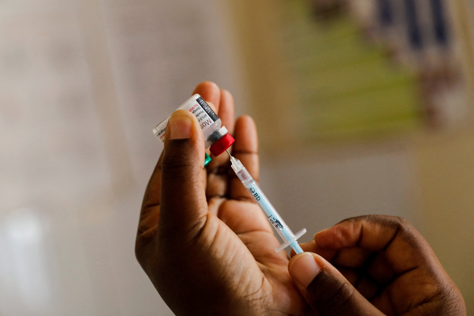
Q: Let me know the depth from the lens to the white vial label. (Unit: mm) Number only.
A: 194
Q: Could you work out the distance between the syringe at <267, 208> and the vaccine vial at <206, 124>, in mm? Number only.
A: 55
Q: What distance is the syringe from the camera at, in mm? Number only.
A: 211
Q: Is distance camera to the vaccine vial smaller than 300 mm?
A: Yep
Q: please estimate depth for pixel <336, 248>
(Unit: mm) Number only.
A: 220
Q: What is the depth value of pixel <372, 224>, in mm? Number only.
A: 215
